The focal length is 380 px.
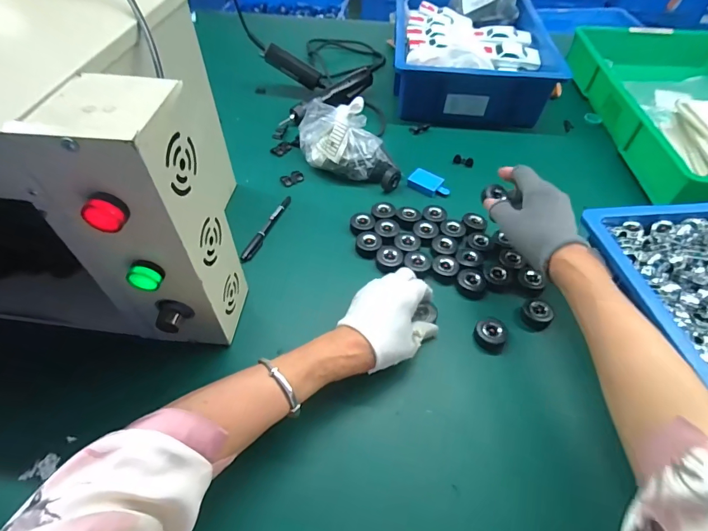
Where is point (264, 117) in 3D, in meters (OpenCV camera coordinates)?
(-0.175, -0.292, 0.755)

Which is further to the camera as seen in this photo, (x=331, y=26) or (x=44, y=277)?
(x=331, y=26)

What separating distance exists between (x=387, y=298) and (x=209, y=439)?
0.218m

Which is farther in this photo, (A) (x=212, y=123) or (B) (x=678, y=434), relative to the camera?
(A) (x=212, y=123)

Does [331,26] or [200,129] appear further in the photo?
[331,26]

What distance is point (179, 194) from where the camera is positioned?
0.304m

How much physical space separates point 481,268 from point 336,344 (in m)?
0.246

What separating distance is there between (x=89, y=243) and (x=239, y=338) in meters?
0.194

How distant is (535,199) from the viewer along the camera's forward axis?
42.9 cm

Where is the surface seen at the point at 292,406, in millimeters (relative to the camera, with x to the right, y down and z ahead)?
(-57, 130, 355)

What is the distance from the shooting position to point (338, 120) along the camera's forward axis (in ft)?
2.009

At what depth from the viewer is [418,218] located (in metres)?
0.580

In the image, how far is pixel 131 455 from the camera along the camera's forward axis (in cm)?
27.6

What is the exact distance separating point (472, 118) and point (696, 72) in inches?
22.38

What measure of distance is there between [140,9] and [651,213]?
62.6cm

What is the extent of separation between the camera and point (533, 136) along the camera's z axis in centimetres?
74.0

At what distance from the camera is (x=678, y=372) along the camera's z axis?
11.65 inches

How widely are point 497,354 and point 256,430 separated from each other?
285 millimetres

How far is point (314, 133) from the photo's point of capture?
25.28 inches

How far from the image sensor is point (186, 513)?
0.296 meters

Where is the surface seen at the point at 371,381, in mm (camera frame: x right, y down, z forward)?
(19, 127, 422)

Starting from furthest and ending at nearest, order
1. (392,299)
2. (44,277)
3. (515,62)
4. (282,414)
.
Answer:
(515,62) → (44,277) → (392,299) → (282,414)

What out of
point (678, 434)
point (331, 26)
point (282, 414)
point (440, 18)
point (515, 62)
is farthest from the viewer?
point (331, 26)
